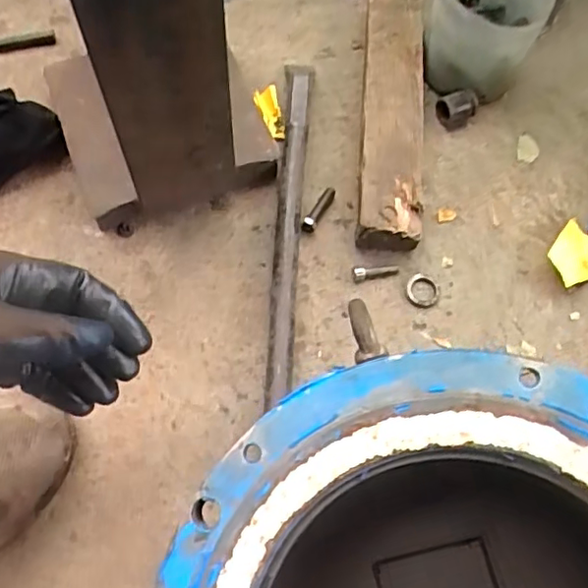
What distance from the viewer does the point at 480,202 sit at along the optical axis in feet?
2.215

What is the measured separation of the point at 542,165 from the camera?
0.694m

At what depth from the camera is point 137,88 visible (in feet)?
1.507

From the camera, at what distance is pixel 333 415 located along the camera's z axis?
14.31 inches

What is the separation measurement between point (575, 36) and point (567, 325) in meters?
0.419

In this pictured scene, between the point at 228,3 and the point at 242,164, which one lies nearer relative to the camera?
the point at 242,164

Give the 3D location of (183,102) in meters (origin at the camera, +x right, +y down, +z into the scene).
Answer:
(-0.089, -0.154, 0.487)

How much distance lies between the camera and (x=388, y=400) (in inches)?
14.26

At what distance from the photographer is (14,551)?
519 millimetres

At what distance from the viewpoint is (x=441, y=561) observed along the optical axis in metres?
0.456

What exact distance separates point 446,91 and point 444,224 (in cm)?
17.4

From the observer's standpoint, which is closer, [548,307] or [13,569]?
[13,569]

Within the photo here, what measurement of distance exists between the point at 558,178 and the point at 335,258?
27.7cm

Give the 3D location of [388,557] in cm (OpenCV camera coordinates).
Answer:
(7.2, 20.0, 46.0)

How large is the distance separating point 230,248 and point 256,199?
0.209 feet

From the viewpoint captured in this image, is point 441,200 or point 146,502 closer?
point 146,502

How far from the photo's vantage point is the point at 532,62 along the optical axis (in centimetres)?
78.9

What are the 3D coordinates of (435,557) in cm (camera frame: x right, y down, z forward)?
(10.6, 19.9, 45.7)

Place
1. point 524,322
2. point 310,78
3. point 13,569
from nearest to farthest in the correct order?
1. point 13,569
2. point 524,322
3. point 310,78

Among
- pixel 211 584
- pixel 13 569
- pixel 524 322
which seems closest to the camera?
pixel 211 584

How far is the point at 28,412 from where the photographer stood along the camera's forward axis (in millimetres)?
527

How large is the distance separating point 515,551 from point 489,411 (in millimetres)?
164

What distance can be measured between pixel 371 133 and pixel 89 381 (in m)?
0.402
